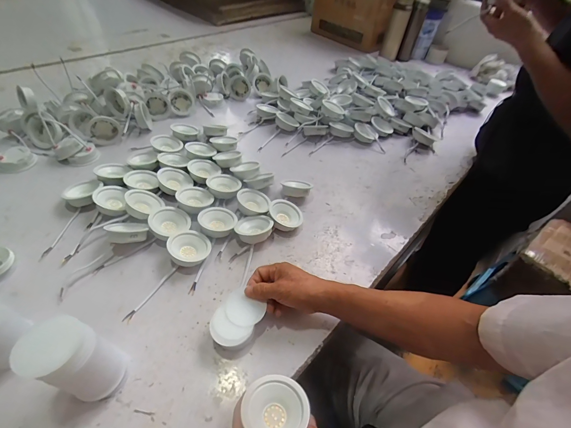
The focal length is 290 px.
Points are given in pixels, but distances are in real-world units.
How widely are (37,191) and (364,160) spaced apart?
74.1cm

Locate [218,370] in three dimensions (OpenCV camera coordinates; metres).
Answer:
(-0.091, 0.215, 0.391)

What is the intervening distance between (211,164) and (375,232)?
0.393 metres

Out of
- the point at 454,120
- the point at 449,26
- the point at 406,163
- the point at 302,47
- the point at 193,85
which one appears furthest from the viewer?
the point at 302,47

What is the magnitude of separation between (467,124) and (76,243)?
3.678 ft

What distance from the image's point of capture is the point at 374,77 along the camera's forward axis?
1.063m

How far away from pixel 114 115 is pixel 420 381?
2.956 feet

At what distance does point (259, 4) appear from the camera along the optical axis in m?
1.720

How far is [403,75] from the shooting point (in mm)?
1070

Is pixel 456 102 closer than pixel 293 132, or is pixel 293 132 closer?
pixel 293 132

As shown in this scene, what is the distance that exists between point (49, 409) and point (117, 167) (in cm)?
44.2

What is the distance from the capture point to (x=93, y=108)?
727mm

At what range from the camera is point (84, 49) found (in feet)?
3.521

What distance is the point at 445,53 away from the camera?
1293 mm

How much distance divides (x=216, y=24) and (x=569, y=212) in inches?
67.86

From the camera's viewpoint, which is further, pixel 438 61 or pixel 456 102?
pixel 438 61

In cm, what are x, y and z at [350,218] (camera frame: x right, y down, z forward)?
(13.8, 0.9, 60.6)

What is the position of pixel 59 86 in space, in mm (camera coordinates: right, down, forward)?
(-675, -379, 851)

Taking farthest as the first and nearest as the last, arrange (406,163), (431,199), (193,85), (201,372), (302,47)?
(302,47) > (193,85) > (406,163) > (431,199) > (201,372)

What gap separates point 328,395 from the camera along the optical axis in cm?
54.7

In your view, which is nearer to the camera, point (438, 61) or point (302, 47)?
point (438, 61)

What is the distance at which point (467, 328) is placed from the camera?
0.360m

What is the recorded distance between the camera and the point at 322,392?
0.551 meters
